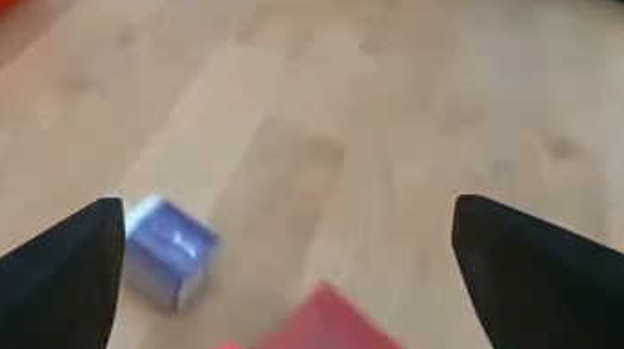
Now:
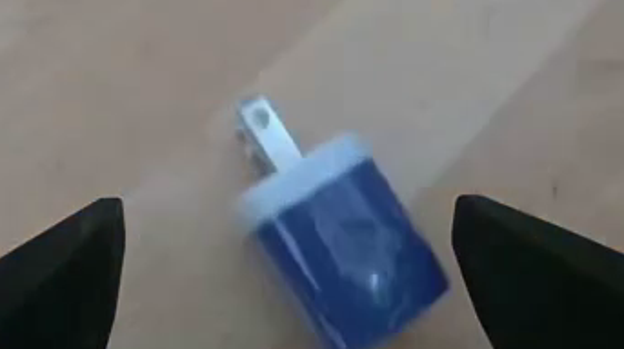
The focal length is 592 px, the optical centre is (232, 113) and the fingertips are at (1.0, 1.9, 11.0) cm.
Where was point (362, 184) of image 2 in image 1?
[167, 207]
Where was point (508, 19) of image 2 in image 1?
[214, 150]
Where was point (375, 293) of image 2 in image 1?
[188, 250]
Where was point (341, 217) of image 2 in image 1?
[162, 222]
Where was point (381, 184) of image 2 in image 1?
[175, 208]
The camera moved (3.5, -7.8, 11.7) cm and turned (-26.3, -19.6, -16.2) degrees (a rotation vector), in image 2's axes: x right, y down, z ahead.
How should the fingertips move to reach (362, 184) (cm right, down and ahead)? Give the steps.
Same point in image 1: (167, 207)
Lens distortion: small
Without the rotation = (167, 207) rotated by (26.3, 19.6, 16.2) degrees = (390, -64)
Shift in y = -64 - 184 = -248 px
Pixels from centre = -64 - 113 = -177 px
Depth = (focal length × move down - pixels from centre × move ahead) / shift = (592 × (-7.8) - (-177) × 11.7) / (-248) = (-4617.6 - (-2070.9)) / (-248) = -2546.7 / (-248) = 10.3 cm
Right of the camera = (x - centre x) × depth / focal length = (362 - 232) × 10.3 / 592 = 2.3 cm
Down from the camera = (y - centre y) × depth / focal length = (184 - 113) × 10.3 / 592 = 1.2 cm
From the fingertips = (right, down, depth) - fingertips = (2.3, 1.2, 10.3) - (1.0, 1.9, 11.0) = (1.3, -0.7, -0.7) cm
If I closed now, would that point be between the fingertips? yes
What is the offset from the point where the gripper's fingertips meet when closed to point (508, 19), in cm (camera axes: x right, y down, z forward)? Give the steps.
Same point in image 1: (214, 150)
Lens distortion: small
Without the rotation = (214, 150) rotated by (26.3, 19.6, 16.2) degrees = (463, -115)
Shift in y = -115 - 19 = -134 px
Pixels from centre = -115 - 113 = -228 px
Depth = (focal length × move down - pixels from centre × move ahead) / shift = (592 × (-7.8) - (-228) × 11.7) / (-134) = (-4617.6 - (-2667.6)) / (-134) = -1950 / (-134) = 14.6 cm
Right of the camera = (x - centre x) × depth / focal length = (508 - 232) × 14.6 / 592 = 6.8 cm
Down from the camera = (y - centre y) × depth / focal length = (19 - 113) × 14.6 / 592 = -2.3 cm
From the fingertips = (right, down, depth) - fingertips = (6.8, -2.3, 14.6) - (1.0, 1.9, 11.0) = (5.8, -4.2, 3.6) cm
If I closed now, would that point be between the fingertips? no
